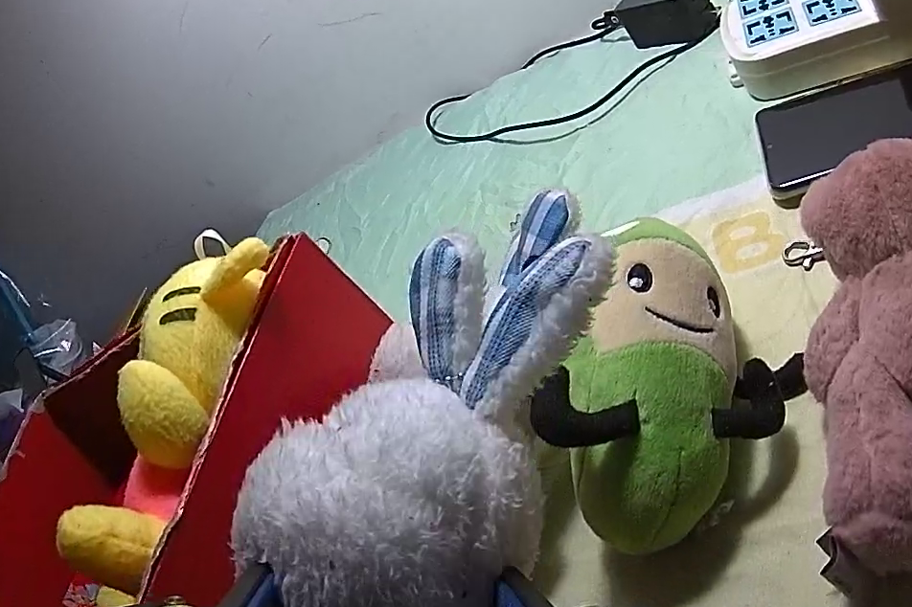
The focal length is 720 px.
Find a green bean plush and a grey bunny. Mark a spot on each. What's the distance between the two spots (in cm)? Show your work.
Green bean plush: at (657, 417), depth ~ 22.1 cm
Grey bunny: at (394, 494), depth ~ 12.9 cm
Offset across the image ~ 8.7 cm
Depth offset = 22.1 - 12.9 = 9.2 cm
Distance = sqrt(offset across the image**2 + depth offset**2) = sqrt(8.7**2 + 9.2**2) = 12.7 cm
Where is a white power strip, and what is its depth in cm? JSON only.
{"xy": [863, 25], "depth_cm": 27.6}
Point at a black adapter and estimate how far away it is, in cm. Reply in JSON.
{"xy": [662, 11], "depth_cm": 43.0}
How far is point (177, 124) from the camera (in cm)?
73.5
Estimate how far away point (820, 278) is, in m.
0.26
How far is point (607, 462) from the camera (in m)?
0.23
